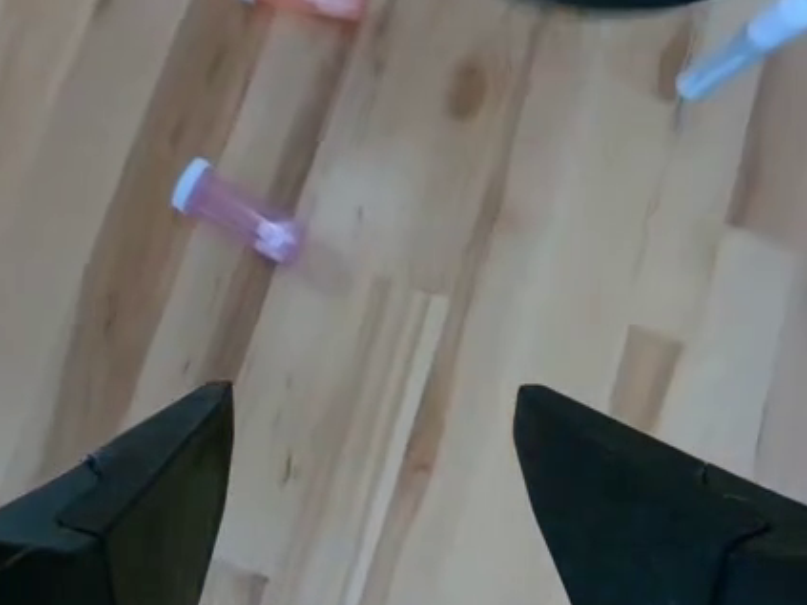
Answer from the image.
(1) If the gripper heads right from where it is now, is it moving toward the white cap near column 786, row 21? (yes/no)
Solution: yes
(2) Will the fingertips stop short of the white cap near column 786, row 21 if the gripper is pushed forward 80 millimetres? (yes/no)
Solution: yes
